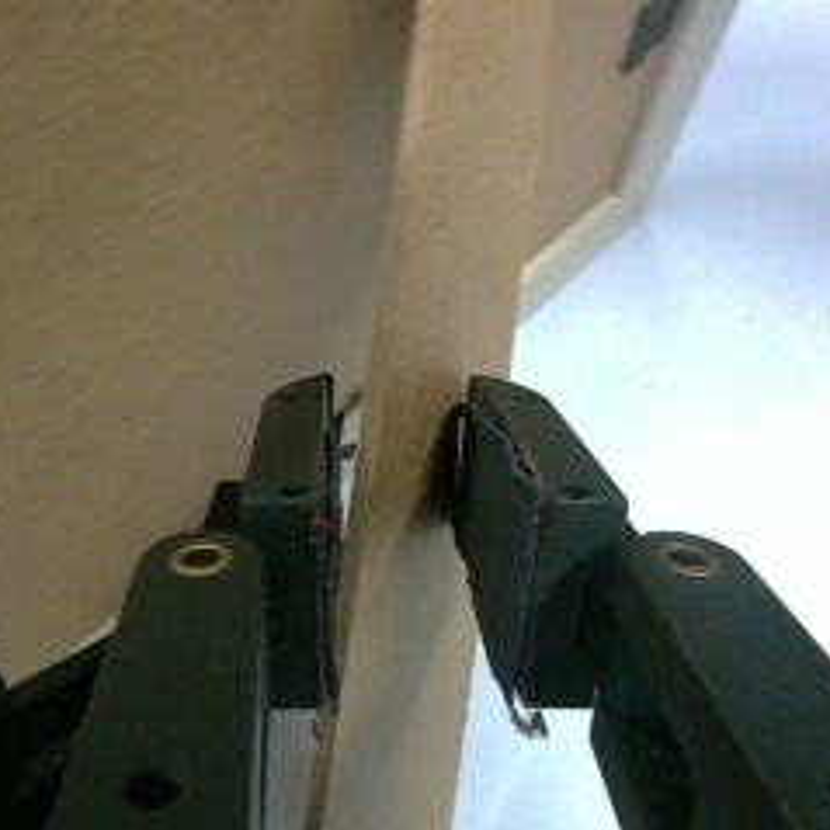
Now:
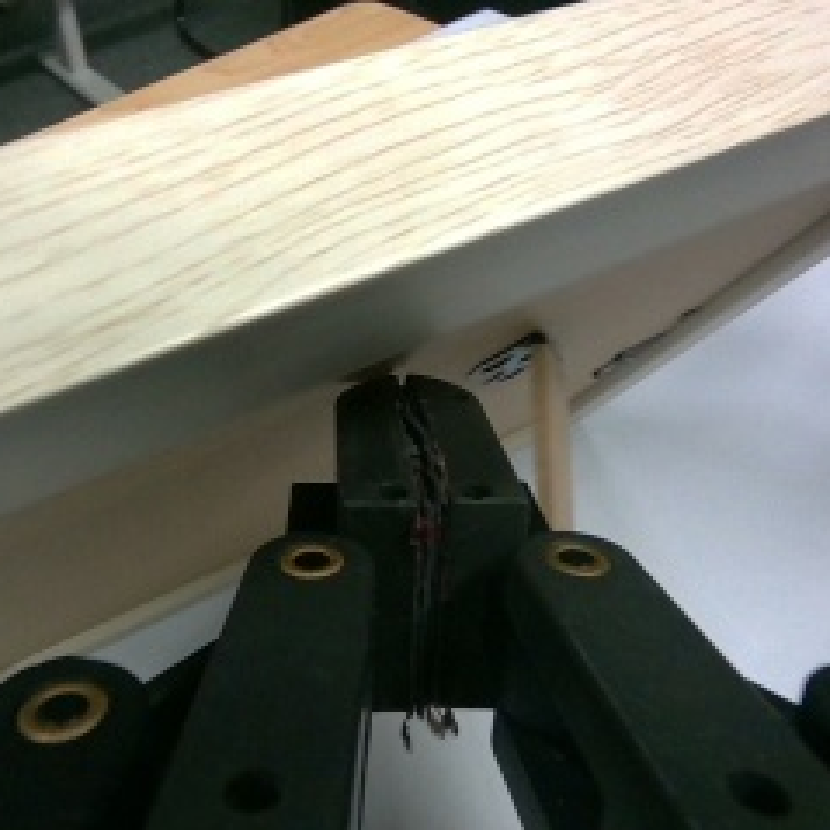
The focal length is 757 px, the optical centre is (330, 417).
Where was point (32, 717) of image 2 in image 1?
on the gripper
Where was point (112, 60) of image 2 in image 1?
out of view
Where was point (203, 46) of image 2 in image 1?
out of view
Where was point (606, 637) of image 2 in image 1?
on the gripper
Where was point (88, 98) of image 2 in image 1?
out of view
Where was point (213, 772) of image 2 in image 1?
on the gripper
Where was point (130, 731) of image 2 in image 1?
on the gripper
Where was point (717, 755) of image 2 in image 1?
on the gripper
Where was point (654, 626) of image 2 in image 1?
on the gripper
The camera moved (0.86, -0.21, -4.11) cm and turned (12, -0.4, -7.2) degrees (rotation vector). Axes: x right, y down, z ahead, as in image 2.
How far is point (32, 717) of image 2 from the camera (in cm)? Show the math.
Match in image 1: it moves with the camera, so can't triangulate
Estimated depth ~ 5.8 cm
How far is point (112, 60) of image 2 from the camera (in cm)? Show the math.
Match in image 1: out of view, so can't triangulate
Estimated depth ~ 168.7 cm
